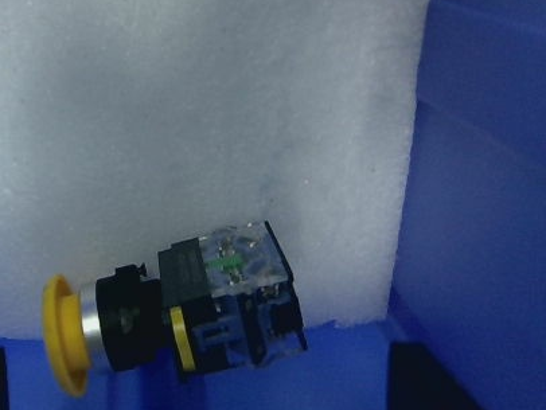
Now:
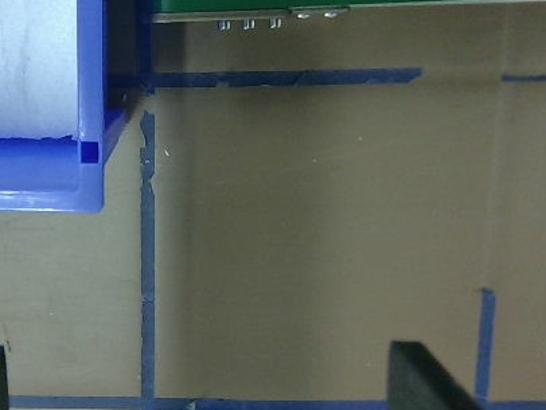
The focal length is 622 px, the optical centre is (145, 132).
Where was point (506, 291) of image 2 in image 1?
out of view
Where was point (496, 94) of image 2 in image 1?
out of view
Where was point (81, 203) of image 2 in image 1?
out of view
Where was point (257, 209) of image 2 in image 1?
out of view
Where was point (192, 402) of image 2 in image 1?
out of view
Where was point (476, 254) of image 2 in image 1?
out of view
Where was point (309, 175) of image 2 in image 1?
out of view
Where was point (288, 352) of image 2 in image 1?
out of view
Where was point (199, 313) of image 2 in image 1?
out of view
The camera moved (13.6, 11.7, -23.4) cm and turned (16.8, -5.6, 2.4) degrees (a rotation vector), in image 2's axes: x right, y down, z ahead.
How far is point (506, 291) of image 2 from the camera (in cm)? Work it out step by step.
In image 1: out of view, so can't triangulate
Estimated depth ≈ 43.5 cm
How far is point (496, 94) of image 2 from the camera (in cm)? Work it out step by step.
In image 1: out of view, so can't triangulate
Estimated depth ≈ 41.5 cm
